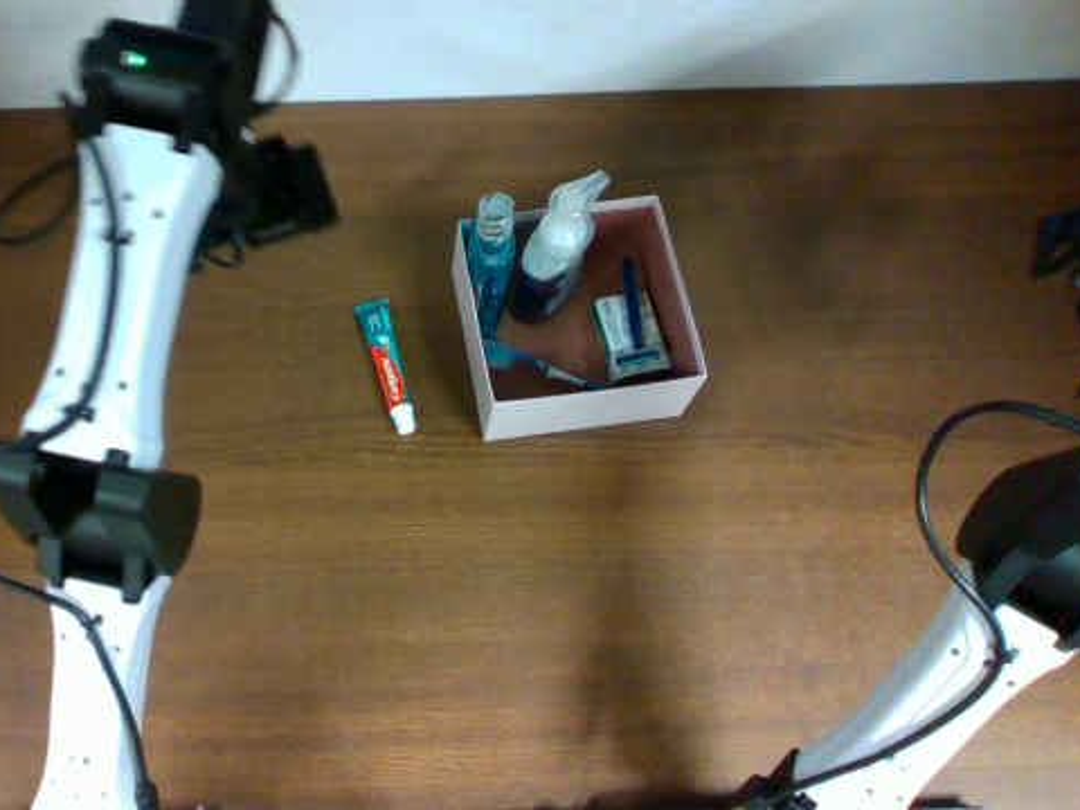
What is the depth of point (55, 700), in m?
0.635
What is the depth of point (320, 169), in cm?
74.4
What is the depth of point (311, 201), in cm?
74.0
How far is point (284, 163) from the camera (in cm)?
72.5
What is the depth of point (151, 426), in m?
0.564
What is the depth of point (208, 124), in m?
0.551
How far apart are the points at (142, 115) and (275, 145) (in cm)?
19.6
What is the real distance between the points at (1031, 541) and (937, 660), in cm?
10.0
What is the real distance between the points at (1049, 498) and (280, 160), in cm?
51.2
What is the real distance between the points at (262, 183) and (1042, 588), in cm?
53.4
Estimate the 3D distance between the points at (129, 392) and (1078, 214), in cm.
67.9
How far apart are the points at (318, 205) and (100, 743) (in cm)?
39.0
